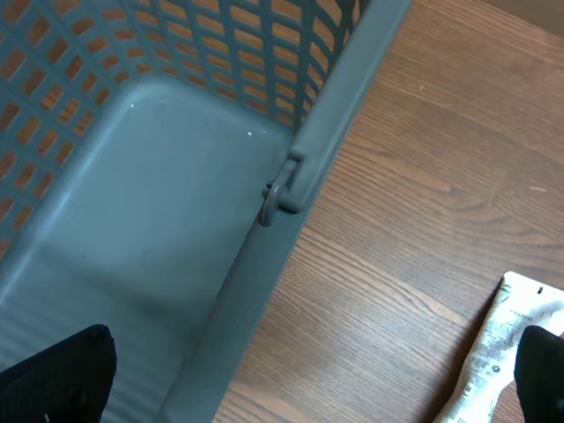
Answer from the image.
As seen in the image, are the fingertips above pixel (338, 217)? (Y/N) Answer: N.
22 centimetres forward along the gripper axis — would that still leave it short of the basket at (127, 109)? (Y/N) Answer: Y.
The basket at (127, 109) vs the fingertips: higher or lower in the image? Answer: Higher.
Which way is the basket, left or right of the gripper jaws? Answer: Left.
